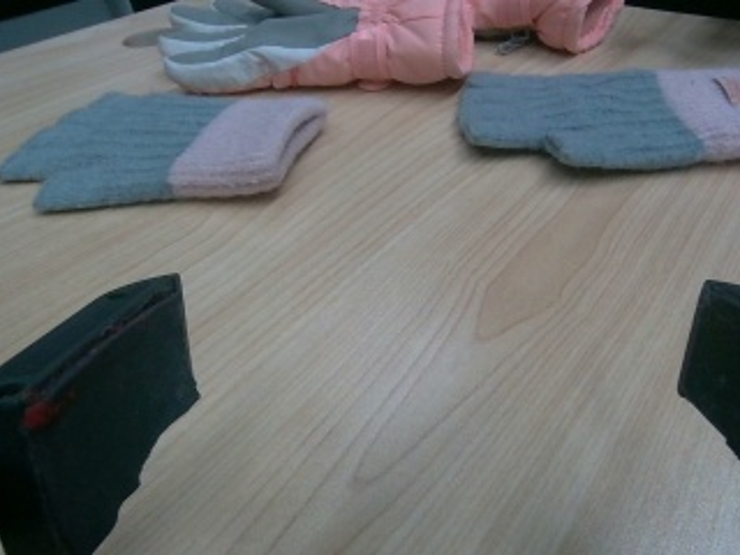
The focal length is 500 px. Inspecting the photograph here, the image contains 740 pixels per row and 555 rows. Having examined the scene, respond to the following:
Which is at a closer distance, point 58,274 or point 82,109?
point 58,274

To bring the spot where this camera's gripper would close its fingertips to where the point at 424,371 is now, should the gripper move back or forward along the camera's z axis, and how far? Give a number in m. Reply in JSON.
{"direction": "forward", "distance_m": 0.040}

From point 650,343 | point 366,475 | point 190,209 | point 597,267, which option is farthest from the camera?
point 190,209

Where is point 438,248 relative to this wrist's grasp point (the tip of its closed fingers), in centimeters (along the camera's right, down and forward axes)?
(1.3, -1.9, 8.1)

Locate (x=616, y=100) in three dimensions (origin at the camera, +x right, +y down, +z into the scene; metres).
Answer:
(0.127, -0.091, 0.253)

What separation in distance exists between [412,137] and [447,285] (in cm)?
11.2

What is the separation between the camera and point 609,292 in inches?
6.69

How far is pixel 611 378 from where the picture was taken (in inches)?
5.70

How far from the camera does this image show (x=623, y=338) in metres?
0.155

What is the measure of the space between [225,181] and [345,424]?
0.132 metres

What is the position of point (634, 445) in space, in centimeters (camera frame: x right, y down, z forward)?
(7.0, 4.4, 12.9)

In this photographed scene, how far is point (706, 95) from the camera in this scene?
24.4 cm

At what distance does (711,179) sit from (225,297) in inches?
8.33

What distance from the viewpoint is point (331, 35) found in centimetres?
29.5

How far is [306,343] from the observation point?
16.4 centimetres

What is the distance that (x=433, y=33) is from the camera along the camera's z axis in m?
0.271

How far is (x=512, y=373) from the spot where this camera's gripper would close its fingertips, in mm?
51

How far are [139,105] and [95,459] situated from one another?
27.6 centimetres

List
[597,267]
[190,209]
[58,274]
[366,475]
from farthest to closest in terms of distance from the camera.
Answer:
[190,209], [58,274], [597,267], [366,475]

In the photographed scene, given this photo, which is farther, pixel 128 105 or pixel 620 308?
pixel 128 105

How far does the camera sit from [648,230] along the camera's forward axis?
0.193m

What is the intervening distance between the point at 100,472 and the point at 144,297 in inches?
1.06

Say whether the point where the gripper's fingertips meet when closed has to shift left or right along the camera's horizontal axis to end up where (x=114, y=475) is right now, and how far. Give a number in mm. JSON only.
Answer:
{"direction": "left", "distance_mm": 50}

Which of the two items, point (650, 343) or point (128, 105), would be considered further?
point (128, 105)

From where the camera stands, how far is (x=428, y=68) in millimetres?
282

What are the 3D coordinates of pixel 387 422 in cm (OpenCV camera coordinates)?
(0.5, 4.1, 14.1)

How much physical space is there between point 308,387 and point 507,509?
0.213 feet
